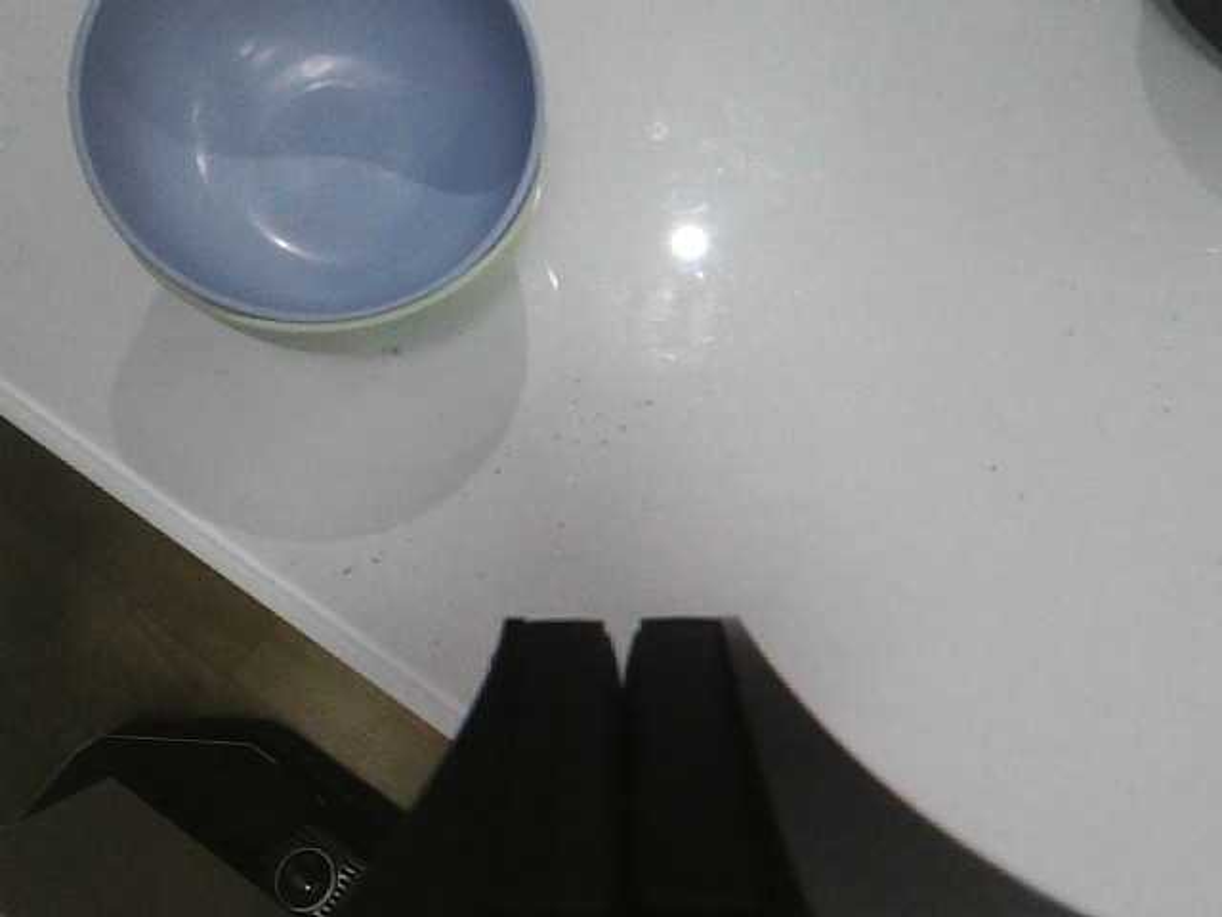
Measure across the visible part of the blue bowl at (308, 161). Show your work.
Real size ≈ 13.0 cm
Edge pixels: (81, 162), (537, 162)
Size in the image = 537 - 81 = 456 px
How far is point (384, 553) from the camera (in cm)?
30.7
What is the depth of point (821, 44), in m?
0.388
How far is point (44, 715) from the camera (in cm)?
98.5
